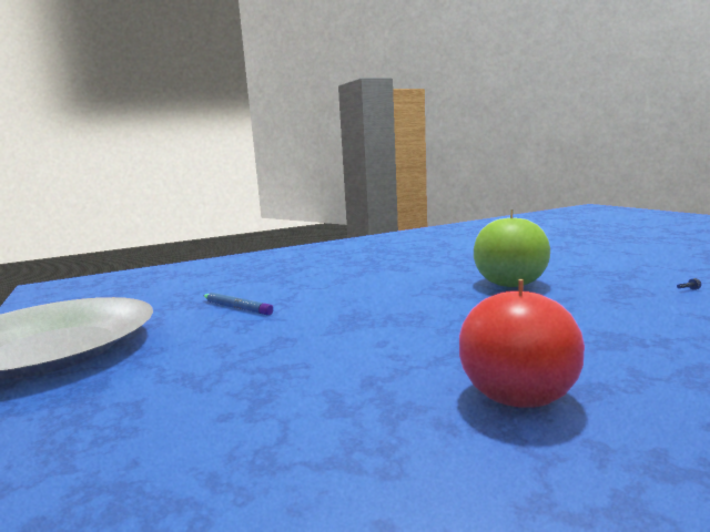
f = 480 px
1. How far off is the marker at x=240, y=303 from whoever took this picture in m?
0.524 m
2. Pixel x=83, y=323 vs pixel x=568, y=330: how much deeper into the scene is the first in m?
0.216 m
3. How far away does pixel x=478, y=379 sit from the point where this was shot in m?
0.295 m
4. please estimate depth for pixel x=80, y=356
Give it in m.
0.395 m
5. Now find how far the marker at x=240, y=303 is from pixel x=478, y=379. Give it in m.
0.305 m
